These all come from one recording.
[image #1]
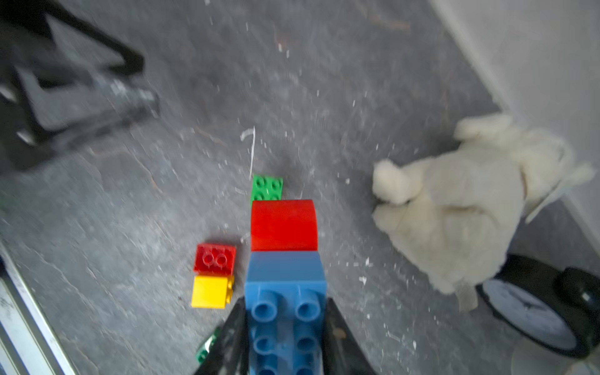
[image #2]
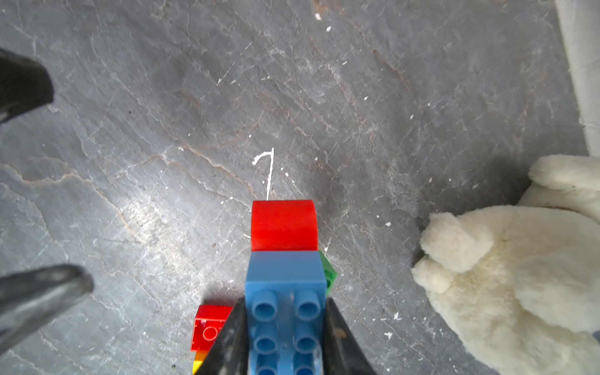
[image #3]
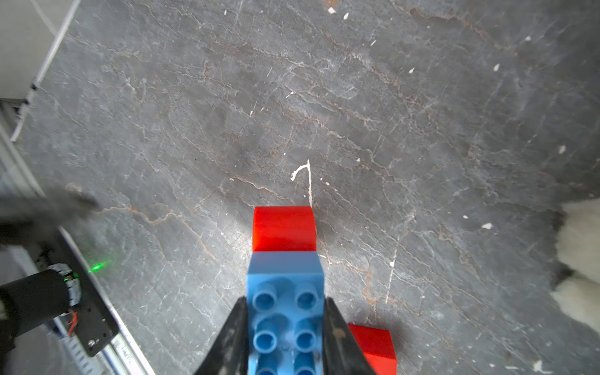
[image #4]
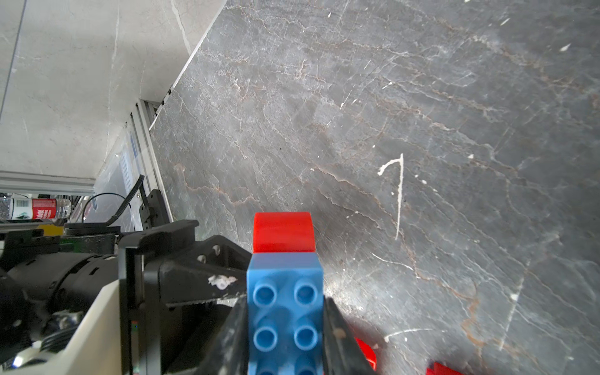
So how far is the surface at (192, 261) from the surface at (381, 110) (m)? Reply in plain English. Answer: The segment joining the surface at (192, 261) and the surface at (381, 110) has a length of 0.193 m.
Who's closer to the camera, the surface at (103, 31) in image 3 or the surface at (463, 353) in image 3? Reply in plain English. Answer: Comparing the surface at (103, 31) in image 3 and the surface at (463, 353) in image 3, the smaller distance from the camera belongs to the surface at (463, 353) in image 3.
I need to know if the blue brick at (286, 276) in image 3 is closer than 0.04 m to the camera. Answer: No
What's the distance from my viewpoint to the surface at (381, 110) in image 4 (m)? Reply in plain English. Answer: From where the picture was taken, the surface at (381, 110) in image 4 is about 0.193 m away.
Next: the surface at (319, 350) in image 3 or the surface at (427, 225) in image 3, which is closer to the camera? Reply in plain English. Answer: Between the surface at (319, 350) in image 3 and the surface at (427, 225) in image 3, the one that comes first in depth is the surface at (319, 350) in image 3.
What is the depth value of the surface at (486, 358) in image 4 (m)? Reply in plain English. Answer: The image puts the surface at (486, 358) in image 4 at a depth of 0.146 m.
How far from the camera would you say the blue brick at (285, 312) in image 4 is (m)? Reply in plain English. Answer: The estimated depth of the blue brick at (285, 312) in image 4 from the camera is 0.080 m.
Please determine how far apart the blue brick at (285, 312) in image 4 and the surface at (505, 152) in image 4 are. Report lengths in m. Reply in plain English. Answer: The surface at (505, 152) in image 4 lies at a distance from the blue brick at (285, 312) in image 4 of about 0.181 m.
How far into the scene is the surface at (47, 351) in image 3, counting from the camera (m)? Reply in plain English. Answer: As far as I can tell, the surface at (47, 351) in image 3 is 0.339 m from the camera.
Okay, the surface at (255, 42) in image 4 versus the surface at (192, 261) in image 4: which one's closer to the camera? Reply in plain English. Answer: Between the surface at (192, 261) in image 4 and the surface at (255, 42) in image 4, the nearer to the camera turns out to be the surface at (192, 261) in image 4.
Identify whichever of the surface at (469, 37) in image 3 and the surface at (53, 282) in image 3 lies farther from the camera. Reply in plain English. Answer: Of the surface at (469, 37) in image 3 and the surface at (53, 282) in image 3, the one sitting further away is the surface at (53, 282) in image 3.
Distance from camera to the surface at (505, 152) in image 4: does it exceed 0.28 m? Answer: No
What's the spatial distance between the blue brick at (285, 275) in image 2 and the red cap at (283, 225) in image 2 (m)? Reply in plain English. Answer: Between the blue brick at (285, 275) in image 2 and the red cap at (283, 225) in image 2, the distance is 0.023 m.
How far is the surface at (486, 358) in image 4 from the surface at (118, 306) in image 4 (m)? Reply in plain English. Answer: The actual distance between the surface at (486, 358) in image 4 and the surface at (118, 306) in image 4 is close to 0.241 m.
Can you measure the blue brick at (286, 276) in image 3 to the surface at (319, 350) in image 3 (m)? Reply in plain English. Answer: The distance of the blue brick at (286, 276) in image 3 from the surface at (319, 350) in image 3 is about 0.031 m.
